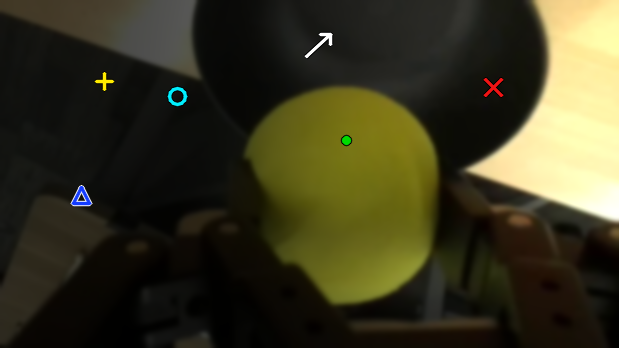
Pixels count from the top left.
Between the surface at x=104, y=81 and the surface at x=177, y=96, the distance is 21.9 in.
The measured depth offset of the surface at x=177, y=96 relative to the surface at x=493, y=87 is 36.8 in.
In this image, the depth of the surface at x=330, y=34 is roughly 13.4 in.
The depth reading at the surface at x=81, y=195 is 37.0 in.
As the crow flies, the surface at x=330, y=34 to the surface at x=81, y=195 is 29.0 in.
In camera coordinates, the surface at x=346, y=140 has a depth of 6.1 in.
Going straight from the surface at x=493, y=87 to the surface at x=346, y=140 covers 7.6 in.
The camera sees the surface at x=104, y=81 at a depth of 66.3 in.
